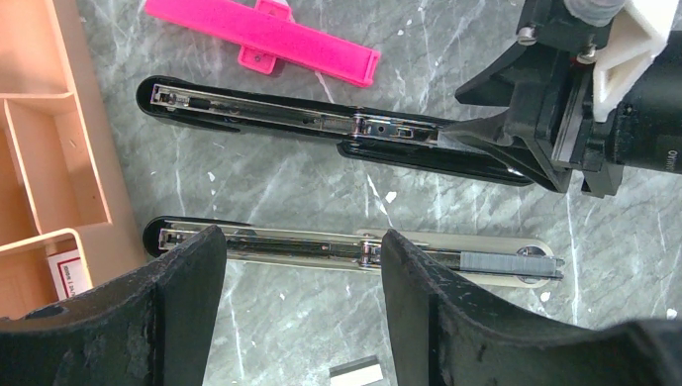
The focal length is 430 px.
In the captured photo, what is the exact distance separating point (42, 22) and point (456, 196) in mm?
301

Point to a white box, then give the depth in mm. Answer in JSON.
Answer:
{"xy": [69, 273], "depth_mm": 264}

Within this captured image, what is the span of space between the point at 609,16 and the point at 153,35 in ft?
0.898

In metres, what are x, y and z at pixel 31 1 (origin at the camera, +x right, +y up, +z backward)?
(-0.194, 0.120, -0.252)

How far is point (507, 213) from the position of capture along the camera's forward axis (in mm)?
328

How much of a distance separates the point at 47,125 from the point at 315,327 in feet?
0.721

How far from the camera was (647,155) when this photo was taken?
174 millimetres

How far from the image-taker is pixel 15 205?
254 millimetres

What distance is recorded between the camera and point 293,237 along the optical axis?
279 mm

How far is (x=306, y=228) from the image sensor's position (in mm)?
305

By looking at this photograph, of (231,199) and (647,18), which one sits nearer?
(647,18)

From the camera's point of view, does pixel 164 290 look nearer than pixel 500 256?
Yes

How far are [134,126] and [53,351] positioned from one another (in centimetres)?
26.7

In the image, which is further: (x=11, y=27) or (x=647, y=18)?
(x=11, y=27)

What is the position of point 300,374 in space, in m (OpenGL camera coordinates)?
(-0.029, -0.129, -0.303)

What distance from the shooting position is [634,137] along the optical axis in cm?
17.0

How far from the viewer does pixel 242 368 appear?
11.69 inches

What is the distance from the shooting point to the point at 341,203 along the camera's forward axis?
309 millimetres
